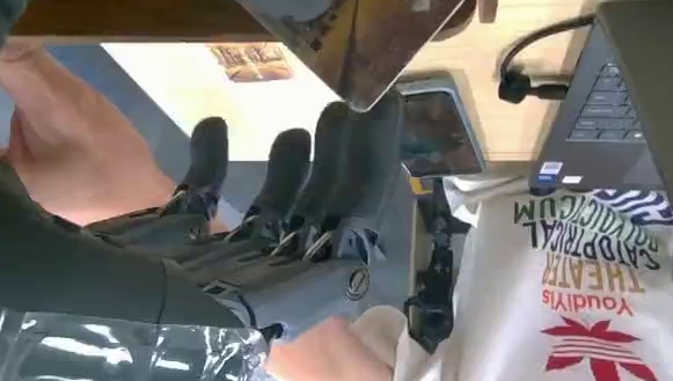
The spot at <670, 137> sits 210 mm from the camera.
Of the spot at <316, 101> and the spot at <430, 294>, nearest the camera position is the spot at <316, 101>.
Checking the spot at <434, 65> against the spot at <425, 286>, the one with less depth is the spot at <434, 65>.
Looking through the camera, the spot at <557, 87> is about 366 mm away.
